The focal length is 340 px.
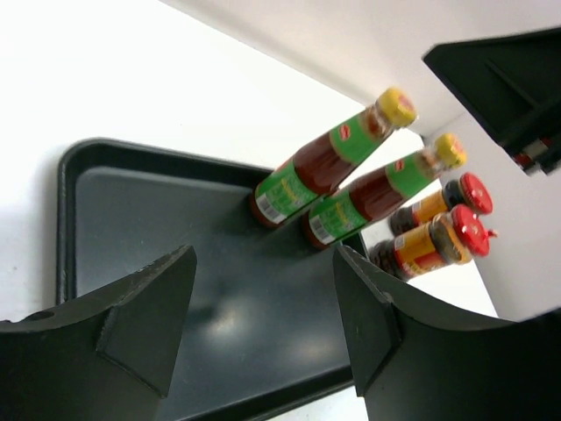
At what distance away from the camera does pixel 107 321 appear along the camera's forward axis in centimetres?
7.4

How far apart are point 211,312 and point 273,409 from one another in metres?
0.09

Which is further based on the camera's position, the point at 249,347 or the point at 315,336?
the point at 315,336

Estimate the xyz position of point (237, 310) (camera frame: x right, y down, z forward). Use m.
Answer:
(-0.033, 0.088, 0.317)

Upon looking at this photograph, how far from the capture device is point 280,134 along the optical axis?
480 mm

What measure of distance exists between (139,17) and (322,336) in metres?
0.43

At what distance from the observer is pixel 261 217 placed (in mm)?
371

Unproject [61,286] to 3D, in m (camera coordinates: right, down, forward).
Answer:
(-0.137, 0.046, 0.219)

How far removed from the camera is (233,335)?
0.992 ft

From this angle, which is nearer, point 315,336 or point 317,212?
point 315,336

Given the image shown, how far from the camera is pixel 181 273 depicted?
5.12 inches

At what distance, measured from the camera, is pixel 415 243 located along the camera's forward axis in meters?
0.42

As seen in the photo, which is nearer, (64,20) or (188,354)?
(188,354)

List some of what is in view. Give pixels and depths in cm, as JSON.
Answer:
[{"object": "black tray", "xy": [132, 228], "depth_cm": 29.1}]

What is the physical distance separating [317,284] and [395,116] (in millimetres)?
209

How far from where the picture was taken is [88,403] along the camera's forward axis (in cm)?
7.0

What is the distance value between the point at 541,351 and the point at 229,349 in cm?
28.3

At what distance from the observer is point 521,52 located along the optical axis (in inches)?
7.31
